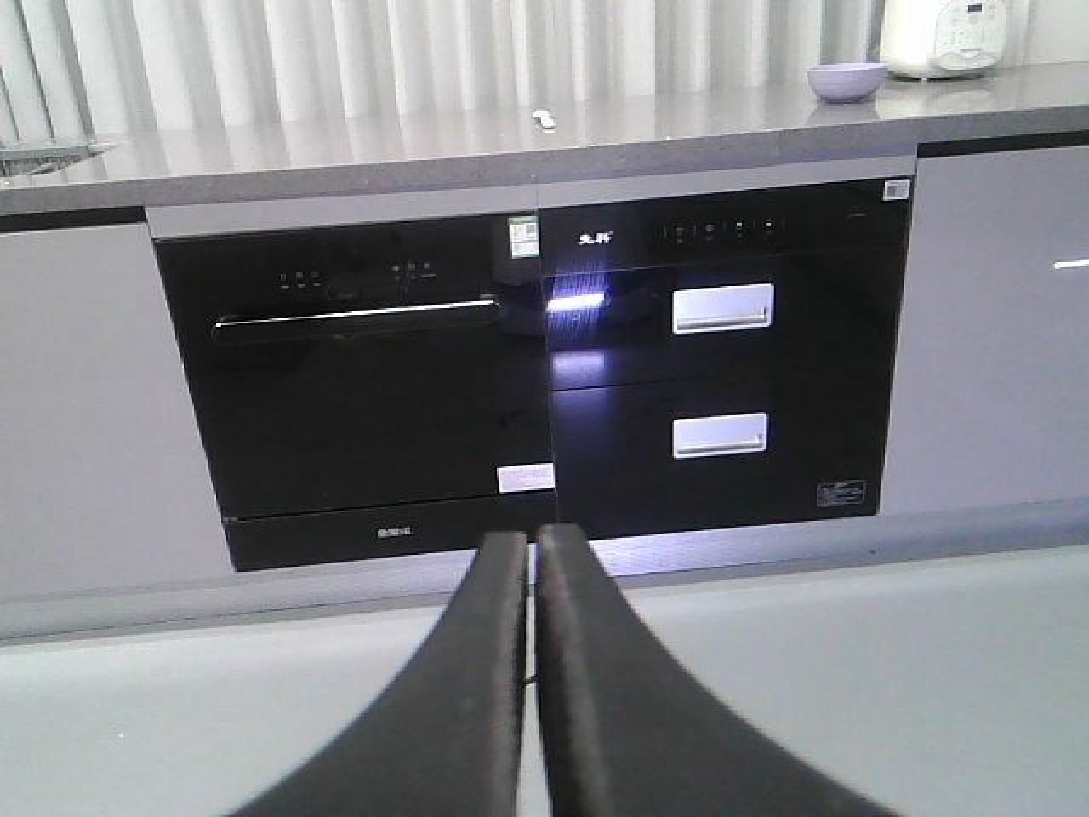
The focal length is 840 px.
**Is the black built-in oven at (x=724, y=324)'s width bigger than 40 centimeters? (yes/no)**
Yes.

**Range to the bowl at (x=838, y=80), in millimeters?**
1436 millimeters.

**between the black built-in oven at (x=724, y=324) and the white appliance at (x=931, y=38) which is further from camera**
The white appliance.

